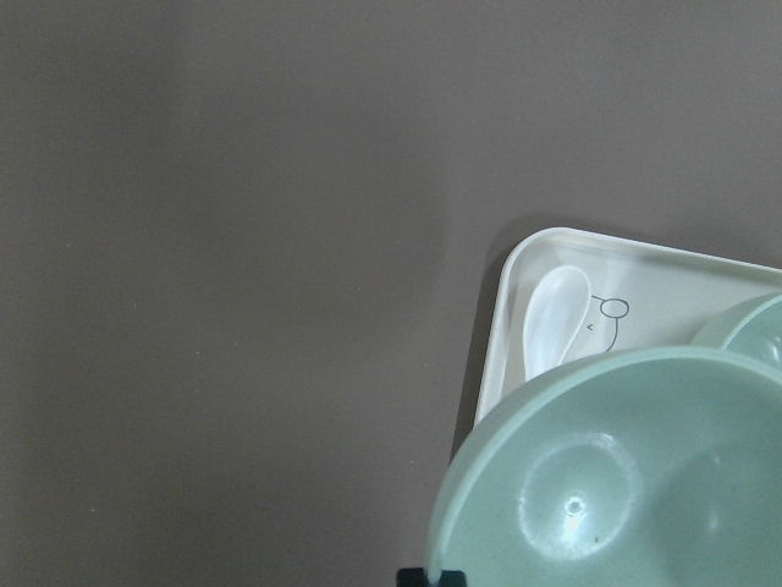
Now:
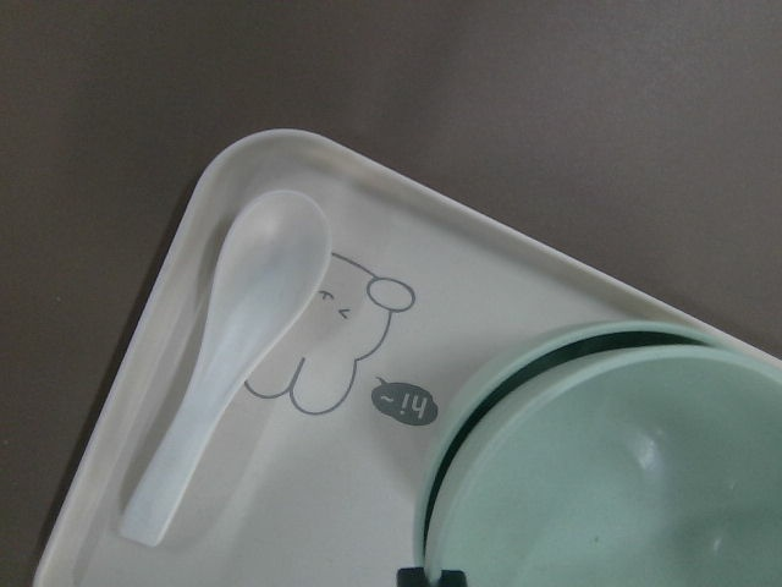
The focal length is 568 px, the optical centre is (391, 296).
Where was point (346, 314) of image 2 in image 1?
[591, 327]
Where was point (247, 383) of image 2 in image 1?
hidden
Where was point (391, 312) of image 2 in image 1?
[616, 319]
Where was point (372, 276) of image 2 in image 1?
[601, 300]
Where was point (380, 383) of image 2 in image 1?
hidden
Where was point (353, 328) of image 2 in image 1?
[596, 335]
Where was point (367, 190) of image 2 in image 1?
[590, 250]
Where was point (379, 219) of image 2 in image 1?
[599, 265]
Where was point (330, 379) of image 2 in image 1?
hidden
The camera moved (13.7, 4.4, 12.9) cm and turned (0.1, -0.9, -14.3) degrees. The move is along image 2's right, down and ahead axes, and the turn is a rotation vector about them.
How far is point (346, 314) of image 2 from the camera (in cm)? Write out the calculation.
Same point in image 1: (591, 327)
Lens distortion: small
Corrected for the turn = (591, 327) rotated by (-0.1, 0.9, 14.3) degrees = (587, 378)
Parallax in x = 587 - 346 = 241 px
Pixels from centre = 587 - 391 = 196 px
Depth = (focal length * move right - pixels from centre * move ahead) / parallax = (568 * 13.7 - 196 * 12.9) / 241 = (7781.6 - 2528.4) / 241 = 5253.2 / 241 = 21.8 cm
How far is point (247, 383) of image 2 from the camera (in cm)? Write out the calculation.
Same point in image 1: hidden, so can't triangulate
Estimated depth ≈ 21.8 cm
